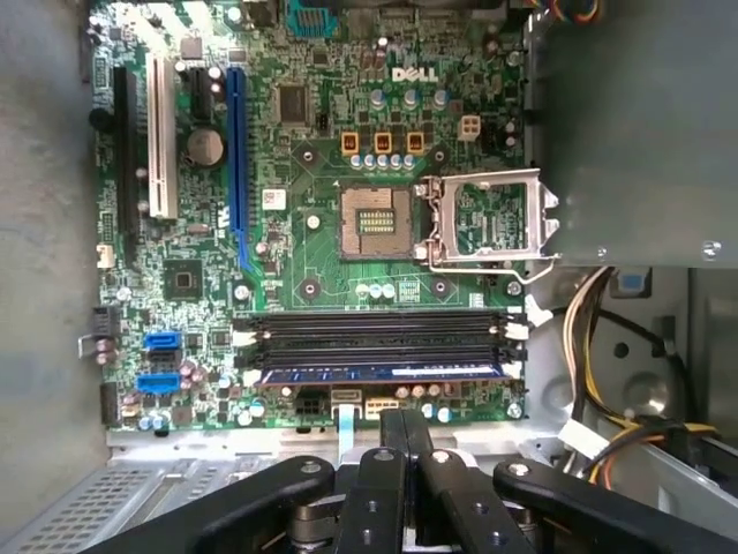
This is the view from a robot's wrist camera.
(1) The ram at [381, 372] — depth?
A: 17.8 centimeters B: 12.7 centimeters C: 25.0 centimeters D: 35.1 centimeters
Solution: C
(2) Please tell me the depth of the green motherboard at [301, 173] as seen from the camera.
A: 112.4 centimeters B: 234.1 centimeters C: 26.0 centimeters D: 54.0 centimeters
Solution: C
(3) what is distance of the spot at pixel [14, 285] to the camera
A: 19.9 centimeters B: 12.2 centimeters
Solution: A
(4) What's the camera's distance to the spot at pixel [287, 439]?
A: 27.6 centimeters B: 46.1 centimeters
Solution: A
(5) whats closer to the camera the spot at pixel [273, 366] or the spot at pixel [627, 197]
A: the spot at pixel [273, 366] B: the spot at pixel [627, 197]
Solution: B
